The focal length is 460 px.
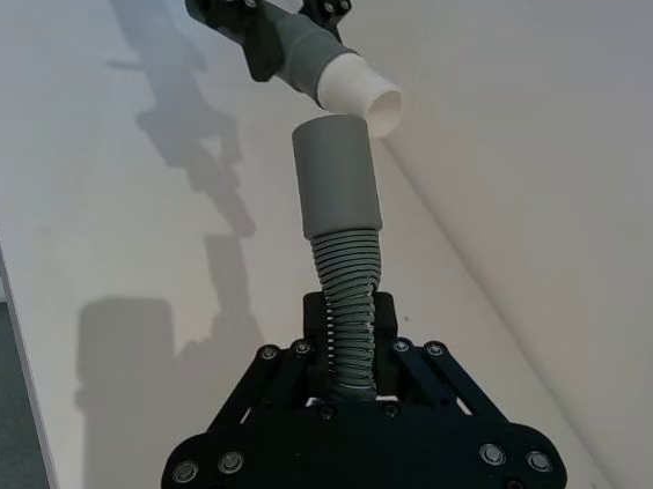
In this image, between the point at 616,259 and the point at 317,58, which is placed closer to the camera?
the point at 317,58

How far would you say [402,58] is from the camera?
615 millimetres

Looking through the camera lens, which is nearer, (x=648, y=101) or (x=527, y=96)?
(x=648, y=101)

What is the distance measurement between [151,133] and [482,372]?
40.1 cm

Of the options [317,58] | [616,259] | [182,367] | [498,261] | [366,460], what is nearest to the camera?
[366,460]

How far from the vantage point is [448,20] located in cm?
55.1

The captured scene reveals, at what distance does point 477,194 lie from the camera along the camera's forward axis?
0.556 metres

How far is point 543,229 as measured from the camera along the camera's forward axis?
0.496m

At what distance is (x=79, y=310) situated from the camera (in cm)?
30.5

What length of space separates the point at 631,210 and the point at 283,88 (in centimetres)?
40.3

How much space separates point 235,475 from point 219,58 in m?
0.523

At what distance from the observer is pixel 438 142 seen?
23.32 inches

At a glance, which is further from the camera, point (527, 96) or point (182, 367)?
point (527, 96)

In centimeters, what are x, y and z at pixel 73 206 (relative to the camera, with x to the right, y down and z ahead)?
(-19.3, -2.9, 34.7)

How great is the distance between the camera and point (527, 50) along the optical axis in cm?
48.3

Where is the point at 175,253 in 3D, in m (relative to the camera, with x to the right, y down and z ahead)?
(-0.121, 0.007, 0.365)

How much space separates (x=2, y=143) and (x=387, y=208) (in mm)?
371

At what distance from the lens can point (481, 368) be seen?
0.463m

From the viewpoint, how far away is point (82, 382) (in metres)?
0.278

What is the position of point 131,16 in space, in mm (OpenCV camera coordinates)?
(-215, -252, 501)

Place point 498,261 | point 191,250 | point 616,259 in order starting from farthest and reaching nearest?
point 498,261, point 616,259, point 191,250

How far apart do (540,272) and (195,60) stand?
0.455m

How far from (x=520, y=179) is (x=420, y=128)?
0.526 ft
